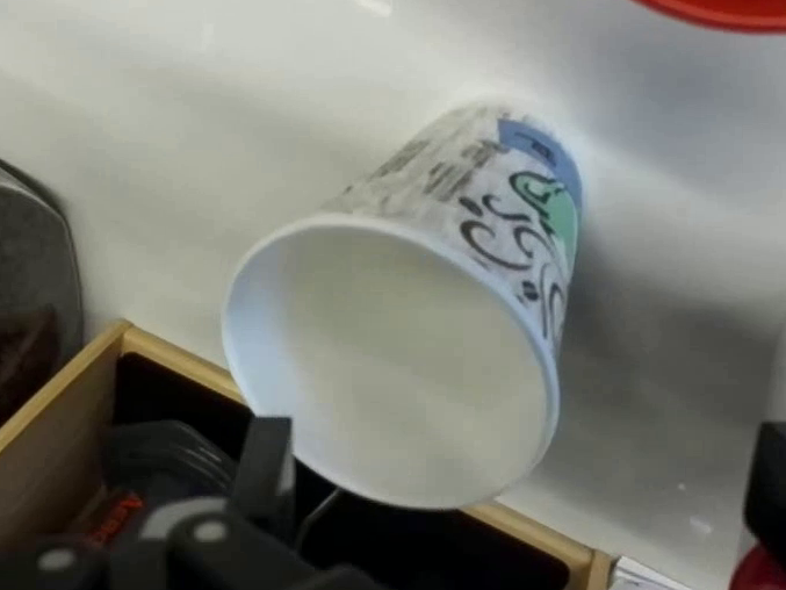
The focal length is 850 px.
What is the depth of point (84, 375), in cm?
36.3
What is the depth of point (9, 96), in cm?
36.3
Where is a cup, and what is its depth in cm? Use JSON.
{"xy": [395, 308], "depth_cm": 20.8}
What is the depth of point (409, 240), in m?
0.19
